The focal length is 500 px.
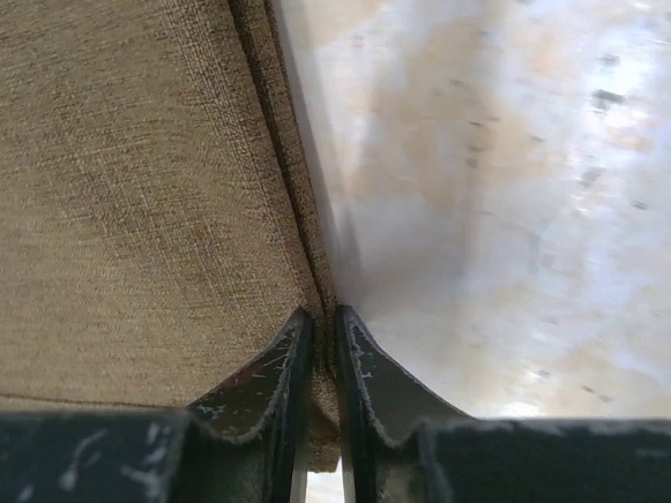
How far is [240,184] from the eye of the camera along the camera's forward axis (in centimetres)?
13.3

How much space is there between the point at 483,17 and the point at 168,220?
9.9cm

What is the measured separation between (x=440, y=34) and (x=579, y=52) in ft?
0.10

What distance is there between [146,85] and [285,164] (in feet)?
0.14

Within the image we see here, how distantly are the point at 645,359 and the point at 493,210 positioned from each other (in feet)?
0.19

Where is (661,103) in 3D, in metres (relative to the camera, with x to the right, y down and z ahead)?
(0.069, -0.031, 0.104)

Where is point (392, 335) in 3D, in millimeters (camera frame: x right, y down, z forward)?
(17, 25, 151)

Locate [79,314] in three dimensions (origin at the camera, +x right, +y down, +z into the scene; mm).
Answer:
(-91, 22, 176)

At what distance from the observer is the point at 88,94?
134mm

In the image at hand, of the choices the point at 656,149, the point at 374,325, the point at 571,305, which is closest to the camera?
the point at 656,149

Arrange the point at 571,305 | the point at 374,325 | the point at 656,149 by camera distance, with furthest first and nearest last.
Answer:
the point at 374,325, the point at 571,305, the point at 656,149

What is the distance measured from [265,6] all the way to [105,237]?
0.09 metres

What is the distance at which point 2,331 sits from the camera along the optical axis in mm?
193

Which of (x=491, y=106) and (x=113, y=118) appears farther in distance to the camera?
(x=113, y=118)

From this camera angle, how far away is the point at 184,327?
0.542ft

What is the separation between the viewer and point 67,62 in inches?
5.19

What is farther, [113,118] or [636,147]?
[113,118]

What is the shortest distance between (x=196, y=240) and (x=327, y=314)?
0.04m

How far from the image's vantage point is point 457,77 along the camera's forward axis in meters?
0.11

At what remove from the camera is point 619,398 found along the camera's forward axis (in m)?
0.14

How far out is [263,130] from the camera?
0.414 ft

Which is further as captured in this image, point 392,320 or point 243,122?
point 392,320

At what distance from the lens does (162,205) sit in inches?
5.69
